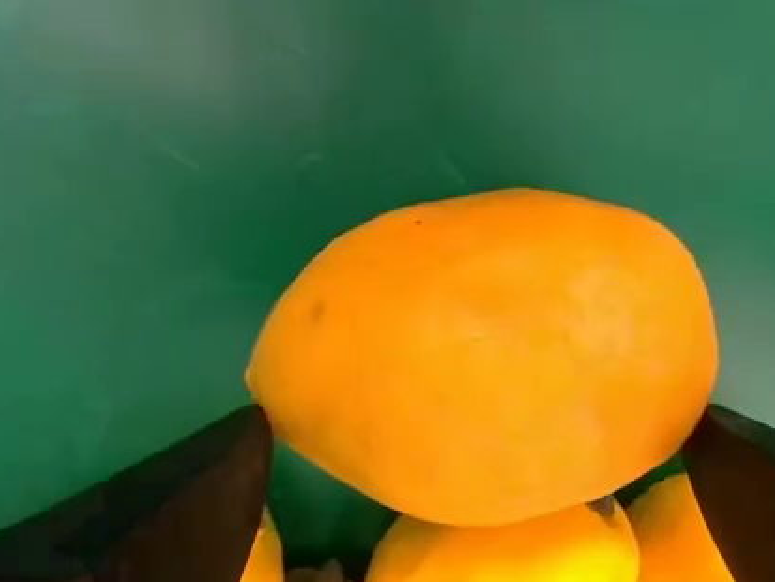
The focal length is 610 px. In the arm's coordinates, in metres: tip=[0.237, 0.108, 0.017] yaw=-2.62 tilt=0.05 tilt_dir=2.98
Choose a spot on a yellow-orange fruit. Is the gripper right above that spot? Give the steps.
Yellow-orange fruit: pixel (485, 357)
Where the gripper would land: (493, 439)
Error right in the image ≈ -0.005 m
Error up in the image ≈ 0.024 m
Image right, in the arm's axes = (cos(yaw), sin(yaw)) = (cos(-2.62), sin(-2.62)) = (-0.867, -0.498)
Image up, in the arm's axes = (-sin(yaw), cos(yaw)) = (0.498, -0.867)
Move = error right · image right + error up · image up = -0.005 · (-0.867, -0.498) + 0.024 · (0.498, -0.867) = (0.016, -0.018) m
Goal = tip + move = (0.237, 0.108) + (0.016, -0.018) = (0.253, 0.090) m
Length of the move = √(0.016² + (-0.018)²) = 0.024 m
Lined up (within 0.02 m)? 0.024 ≥ 0.02, so no
